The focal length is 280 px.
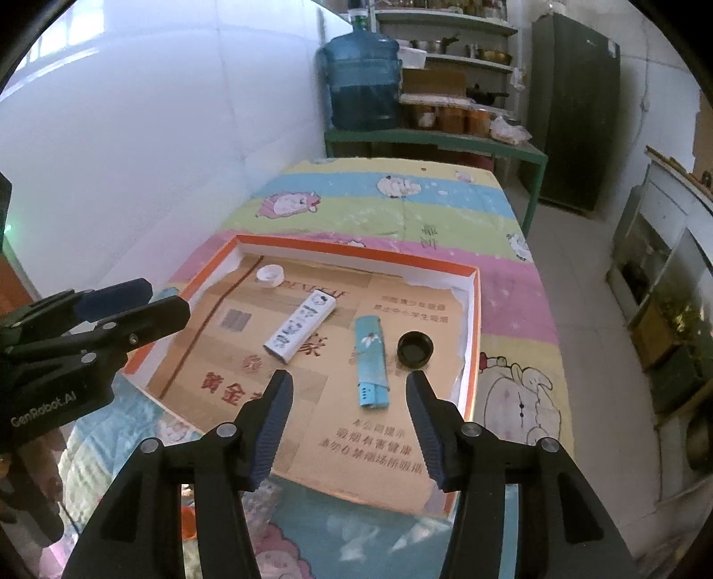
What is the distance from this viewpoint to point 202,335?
257 mm

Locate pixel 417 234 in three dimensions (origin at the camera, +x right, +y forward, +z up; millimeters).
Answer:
(90, 361, 95)

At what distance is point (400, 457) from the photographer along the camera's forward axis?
0.174 metres

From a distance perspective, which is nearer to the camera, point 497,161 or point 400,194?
point 400,194

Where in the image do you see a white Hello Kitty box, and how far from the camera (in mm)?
[300,324], 242 mm

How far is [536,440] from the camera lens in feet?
0.538

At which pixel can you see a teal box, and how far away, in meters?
[371,362], 0.214 meters

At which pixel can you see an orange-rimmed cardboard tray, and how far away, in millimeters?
[473,330], 219 millimeters

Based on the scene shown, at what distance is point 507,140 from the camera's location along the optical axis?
727mm

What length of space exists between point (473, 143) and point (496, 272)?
71.4cm

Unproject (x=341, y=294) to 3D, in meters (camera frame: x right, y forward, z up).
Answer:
(-0.011, 0.286, 0.010)

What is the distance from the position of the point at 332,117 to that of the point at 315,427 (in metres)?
1.037

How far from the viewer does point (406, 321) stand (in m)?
0.256

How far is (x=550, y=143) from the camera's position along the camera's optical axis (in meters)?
1.216

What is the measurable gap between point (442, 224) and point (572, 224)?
5.663ft

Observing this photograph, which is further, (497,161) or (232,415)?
(497,161)

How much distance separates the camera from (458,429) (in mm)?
75

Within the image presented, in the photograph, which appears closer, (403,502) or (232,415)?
(403,502)

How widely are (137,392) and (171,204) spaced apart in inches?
10.73

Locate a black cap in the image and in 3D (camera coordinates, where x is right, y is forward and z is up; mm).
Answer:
[415,348], at (54, 227, -38)

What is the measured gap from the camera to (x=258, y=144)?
51.1 centimetres

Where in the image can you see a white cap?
(270,275)
